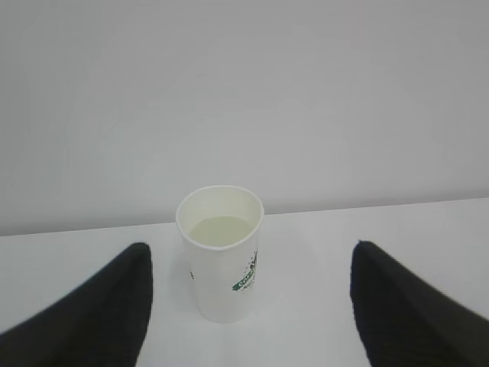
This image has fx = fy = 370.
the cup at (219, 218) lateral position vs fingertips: Left: 3cm
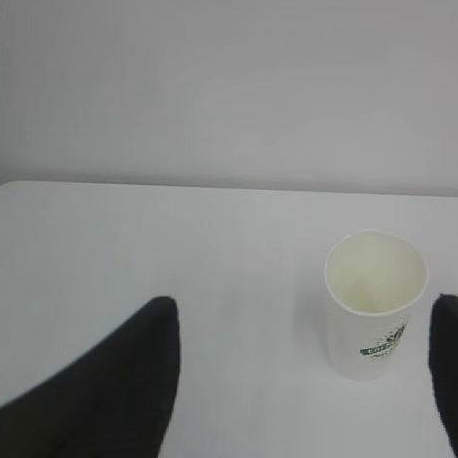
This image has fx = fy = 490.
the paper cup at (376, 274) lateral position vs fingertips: Right: 7cm
